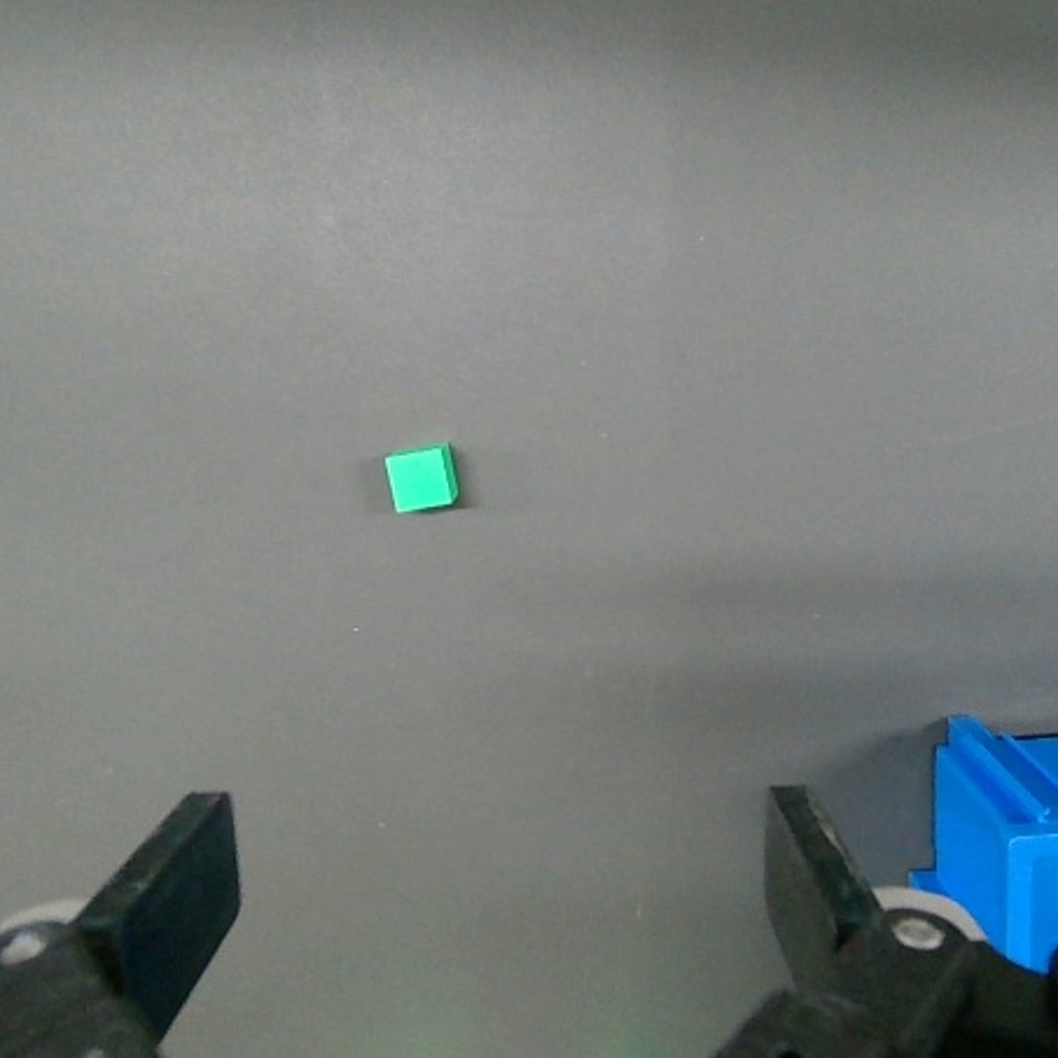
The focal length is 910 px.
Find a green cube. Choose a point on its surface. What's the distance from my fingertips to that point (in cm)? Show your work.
Where the fingertips would meet: at (504, 849), depth ~ 16.4 cm
Green cube: at (421, 475), depth ~ 56.0 cm
Ahead = object depth - fingertip depth = 56.0 - 16.4 = 39.6 cm
Right of the fingertips ~ -7.6 cm
Down from the fingertips ~ -8.2 cm
Straight-line distance = sqrt(ahead**2 + right**2 + down**2) = sqrt(39.6**2 + (-7.6)**2 + (-8.2)**2) = 41.1 cm
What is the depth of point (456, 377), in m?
0.579
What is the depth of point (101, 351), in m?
0.580
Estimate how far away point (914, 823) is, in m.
0.629
